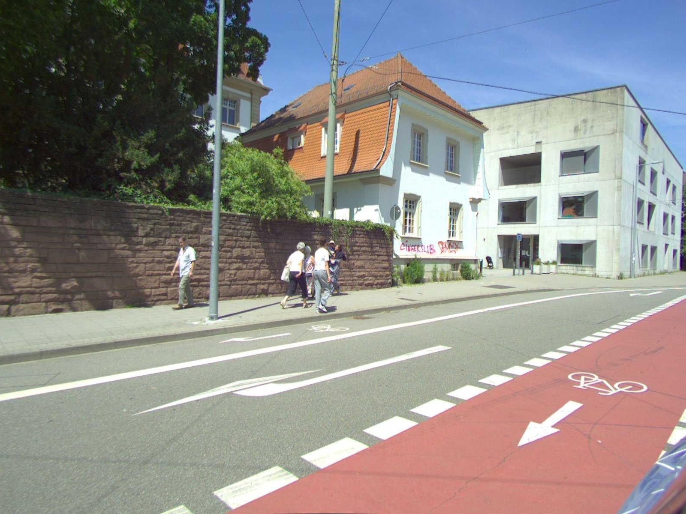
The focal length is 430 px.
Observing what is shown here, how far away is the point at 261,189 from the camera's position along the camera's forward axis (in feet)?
39.6

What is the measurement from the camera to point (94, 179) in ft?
35.8

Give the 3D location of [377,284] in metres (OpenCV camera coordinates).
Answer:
(1.28, 1.01, 16.21)

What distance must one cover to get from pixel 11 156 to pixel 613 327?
582 inches

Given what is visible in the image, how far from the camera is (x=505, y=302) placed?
14.0 m

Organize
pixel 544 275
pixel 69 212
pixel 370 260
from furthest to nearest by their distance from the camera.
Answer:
pixel 544 275 → pixel 370 260 → pixel 69 212

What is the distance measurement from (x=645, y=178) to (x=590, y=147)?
321 inches

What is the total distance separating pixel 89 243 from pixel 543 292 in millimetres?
16814

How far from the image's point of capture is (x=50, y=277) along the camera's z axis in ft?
28.0

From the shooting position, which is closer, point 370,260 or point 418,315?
point 418,315

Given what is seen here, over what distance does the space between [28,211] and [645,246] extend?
42.5 metres

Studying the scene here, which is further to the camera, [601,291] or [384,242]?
[601,291]

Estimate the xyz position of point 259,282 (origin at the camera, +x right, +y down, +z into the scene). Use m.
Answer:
(-2.43, 0.72, 12.33)

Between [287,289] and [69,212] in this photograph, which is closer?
[69,212]

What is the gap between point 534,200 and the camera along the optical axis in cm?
3598

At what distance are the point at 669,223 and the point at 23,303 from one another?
55.7 metres

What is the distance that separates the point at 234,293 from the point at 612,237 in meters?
30.4

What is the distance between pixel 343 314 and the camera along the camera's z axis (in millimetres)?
10523

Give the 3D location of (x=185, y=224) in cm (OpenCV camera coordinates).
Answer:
(-398, -78, 1060)

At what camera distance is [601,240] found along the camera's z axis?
32279mm

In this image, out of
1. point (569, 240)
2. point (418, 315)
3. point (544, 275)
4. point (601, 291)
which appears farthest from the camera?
point (569, 240)

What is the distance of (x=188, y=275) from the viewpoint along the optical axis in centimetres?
984

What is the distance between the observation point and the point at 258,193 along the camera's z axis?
12041 millimetres
